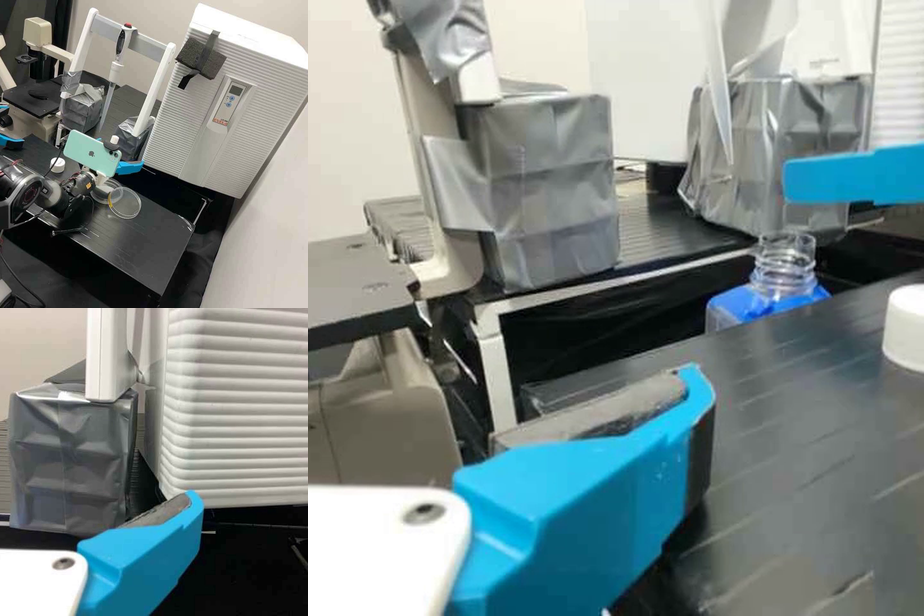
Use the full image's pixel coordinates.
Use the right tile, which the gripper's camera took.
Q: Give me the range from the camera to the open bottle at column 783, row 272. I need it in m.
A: 0.317
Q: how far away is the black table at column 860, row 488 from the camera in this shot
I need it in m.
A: 0.166
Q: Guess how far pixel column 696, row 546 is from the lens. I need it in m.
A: 0.150
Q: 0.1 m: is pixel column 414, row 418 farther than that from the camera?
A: Yes
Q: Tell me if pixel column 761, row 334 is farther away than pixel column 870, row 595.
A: Yes
